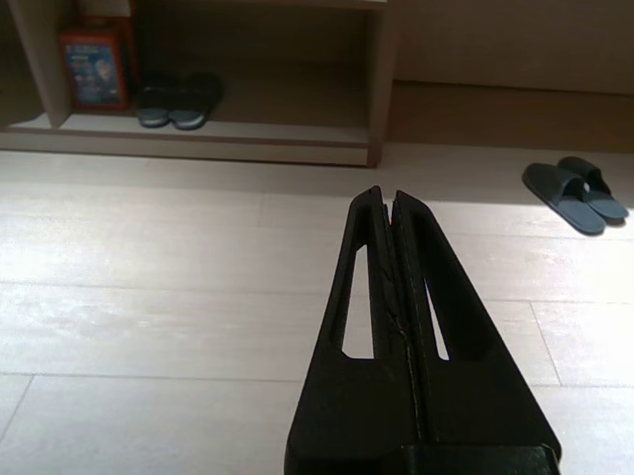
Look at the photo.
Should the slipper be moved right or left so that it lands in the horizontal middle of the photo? left
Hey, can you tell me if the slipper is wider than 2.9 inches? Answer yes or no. Yes.
